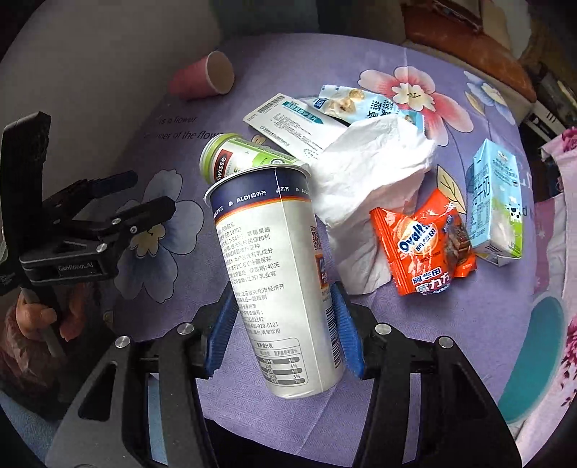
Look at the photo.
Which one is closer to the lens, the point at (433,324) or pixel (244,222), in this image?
Pixel (244,222).
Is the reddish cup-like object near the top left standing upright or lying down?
Lying on its side
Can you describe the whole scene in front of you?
My black gripper jaws are around a white and dark blue cylindrical container printed with Chinese text, above a purple surface with a flower pattern. Around it are a green and white cylinder, small boxes, a crumpled white sheet, a shiny orange packet and a reddish cup-like object. Another black gripper, with a person's hand near it, reaches in from the left.
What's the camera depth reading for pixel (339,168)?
Approximately 18 cm.
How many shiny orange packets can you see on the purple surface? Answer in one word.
One
